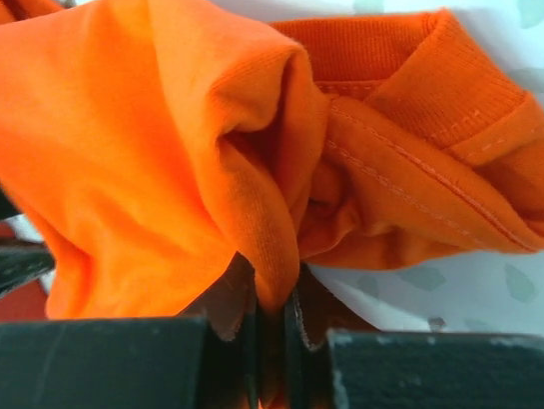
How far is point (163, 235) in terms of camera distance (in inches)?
6.07

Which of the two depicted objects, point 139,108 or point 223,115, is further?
point 139,108

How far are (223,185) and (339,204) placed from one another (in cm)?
4.1

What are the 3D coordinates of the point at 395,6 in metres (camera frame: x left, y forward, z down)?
(-0.029, 0.091, -0.046)

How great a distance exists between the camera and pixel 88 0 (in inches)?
5.81

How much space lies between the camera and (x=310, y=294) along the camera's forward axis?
9.3cm

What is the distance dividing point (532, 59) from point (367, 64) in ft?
0.117

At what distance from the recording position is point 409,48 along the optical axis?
0.303 ft

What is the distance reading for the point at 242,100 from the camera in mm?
90

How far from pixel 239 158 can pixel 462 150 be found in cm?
5.5

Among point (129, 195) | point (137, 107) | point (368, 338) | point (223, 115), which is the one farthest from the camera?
point (129, 195)

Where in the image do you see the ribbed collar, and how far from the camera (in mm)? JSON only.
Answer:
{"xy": [397, 47], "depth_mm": 94}

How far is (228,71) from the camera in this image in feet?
0.283

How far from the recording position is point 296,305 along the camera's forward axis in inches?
3.37

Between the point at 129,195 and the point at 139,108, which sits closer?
the point at 139,108

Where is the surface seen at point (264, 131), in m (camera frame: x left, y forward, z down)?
(0.002, 0.103, -0.019)

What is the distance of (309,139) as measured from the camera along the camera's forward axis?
0.101 m
